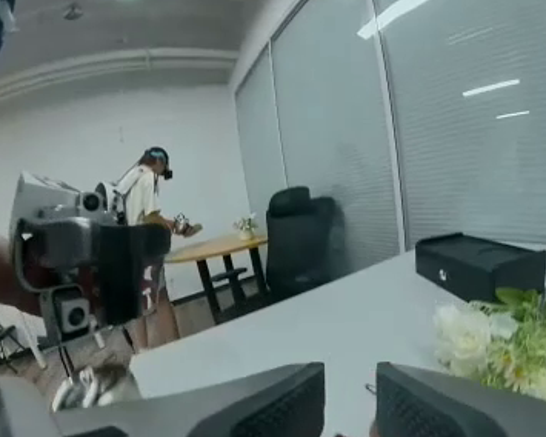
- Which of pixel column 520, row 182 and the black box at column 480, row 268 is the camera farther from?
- Pixel column 520, row 182
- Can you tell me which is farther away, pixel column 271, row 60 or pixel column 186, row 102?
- Pixel column 186, row 102
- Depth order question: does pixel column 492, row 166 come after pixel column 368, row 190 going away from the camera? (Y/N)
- N
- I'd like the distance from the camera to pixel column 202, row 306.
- Approximately 266 cm
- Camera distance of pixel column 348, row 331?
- Approximately 31 cm
